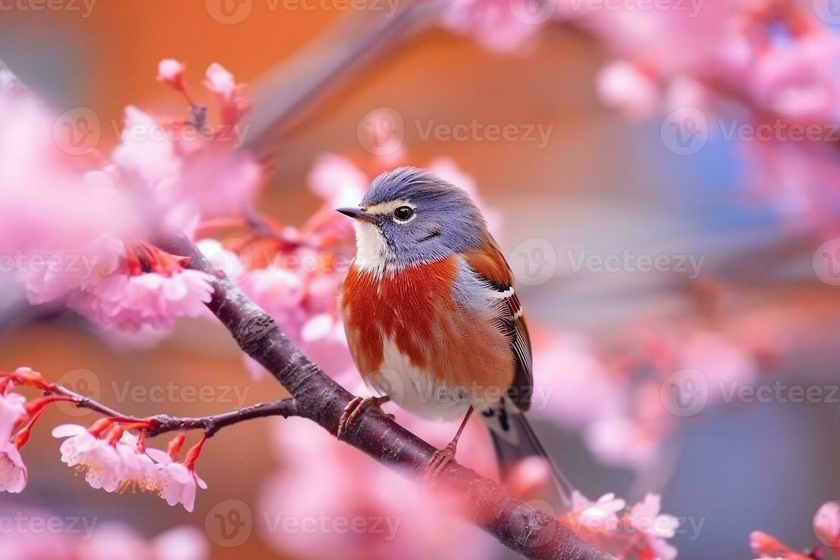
Question: Which is the far one, point (721, 30) or point (397, 335)?
Answer: point (721, 30)

Question: Checking: how far is the bird seen at (438, 316) from my camera right now?
Answer: 28.7 centimetres

Question: How far does the camera sit from point (59, 166)?
Answer: 27.6 centimetres

Question: What depth does the camera see point (170, 155) at?
Answer: 27.7 centimetres

Question: Not the pixel distance, the real one: how far is the bird seen at (438, 316) from point (721, 30)?
Answer: 16.0 centimetres

Question: How far is it from point (397, 335) over to point (59, 166)?
Answer: 10.1 centimetres

